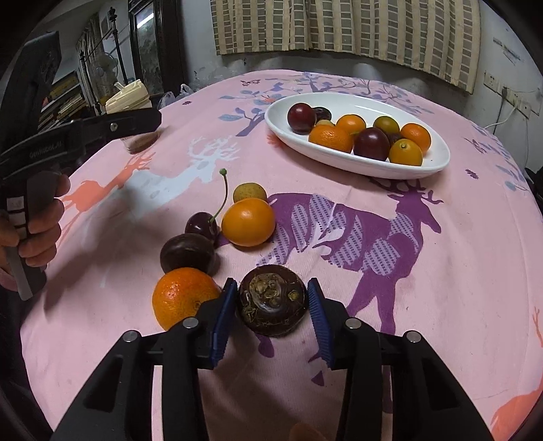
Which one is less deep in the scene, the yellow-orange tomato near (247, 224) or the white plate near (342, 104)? yellow-orange tomato
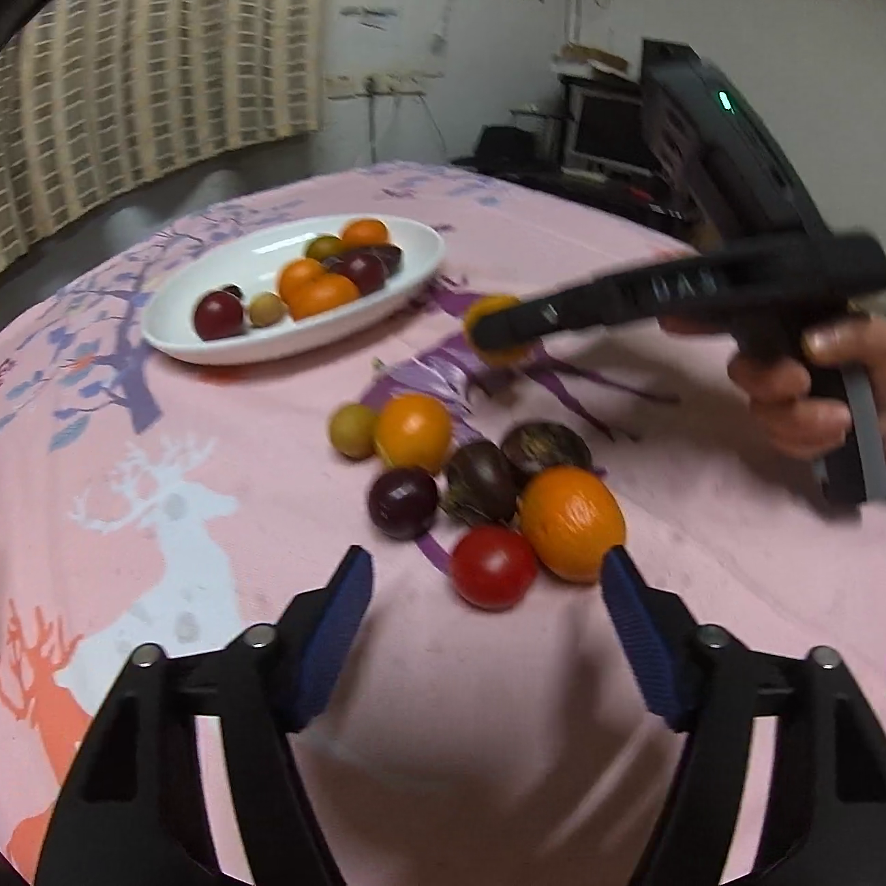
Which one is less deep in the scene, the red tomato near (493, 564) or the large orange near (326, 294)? red tomato
